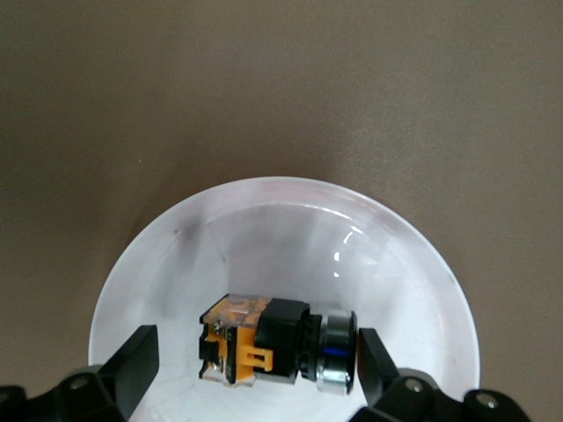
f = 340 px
> What's the depth to the spot at (53, 290)?
~7.2in
> What's the depth to the orange switch @ (280, 347)?
~5.5in
> What's the depth to the spot at (79, 170)?
~7.0in
